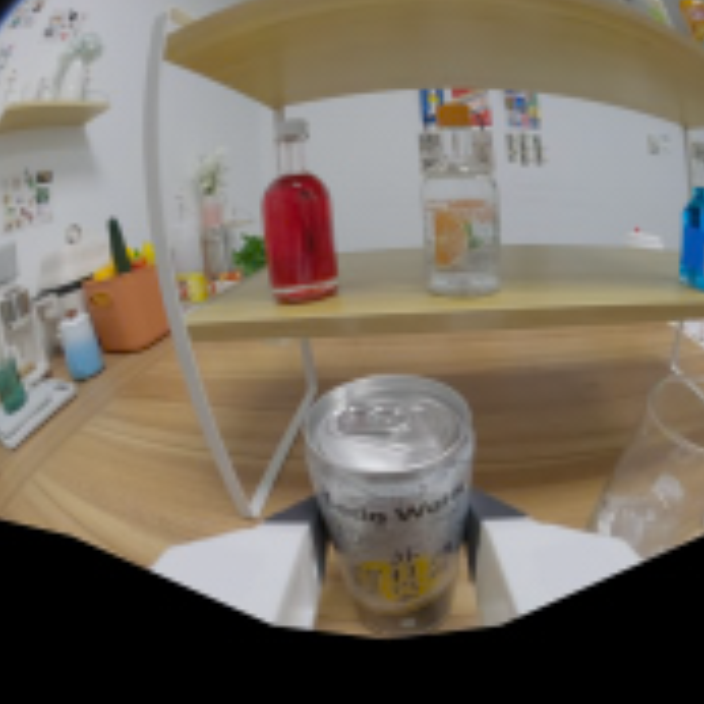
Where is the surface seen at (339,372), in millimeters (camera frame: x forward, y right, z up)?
(456, -16, -27)

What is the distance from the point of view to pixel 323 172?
1810 millimetres

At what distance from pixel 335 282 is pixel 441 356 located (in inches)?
11.92

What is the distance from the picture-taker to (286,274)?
181mm

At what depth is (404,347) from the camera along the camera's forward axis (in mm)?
505

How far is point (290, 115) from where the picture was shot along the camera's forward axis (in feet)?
5.539

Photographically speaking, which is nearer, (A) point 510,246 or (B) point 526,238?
(A) point 510,246

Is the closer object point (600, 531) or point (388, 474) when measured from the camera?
point (388, 474)

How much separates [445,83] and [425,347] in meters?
0.347

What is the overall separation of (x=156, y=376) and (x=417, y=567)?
1.665 ft

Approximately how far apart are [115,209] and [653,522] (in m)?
1.257

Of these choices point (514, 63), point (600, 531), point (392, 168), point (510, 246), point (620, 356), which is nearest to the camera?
point (600, 531)

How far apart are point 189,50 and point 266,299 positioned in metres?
0.163

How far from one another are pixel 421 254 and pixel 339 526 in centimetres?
24.5

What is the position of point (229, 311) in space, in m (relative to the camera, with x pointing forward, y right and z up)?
(0.190, -0.069, 0.022)

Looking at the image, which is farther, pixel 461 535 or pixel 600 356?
pixel 600 356

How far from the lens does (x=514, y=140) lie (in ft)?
5.040

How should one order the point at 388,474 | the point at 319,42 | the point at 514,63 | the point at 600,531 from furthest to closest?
the point at 514,63
the point at 319,42
the point at 600,531
the point at 388,474

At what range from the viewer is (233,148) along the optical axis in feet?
5.043

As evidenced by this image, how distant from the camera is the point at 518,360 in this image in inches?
16.85

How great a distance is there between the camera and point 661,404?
11.0 centimetres

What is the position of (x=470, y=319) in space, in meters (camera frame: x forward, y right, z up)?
(0.151, 0.052, 0.014)

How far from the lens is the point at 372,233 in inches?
75.32
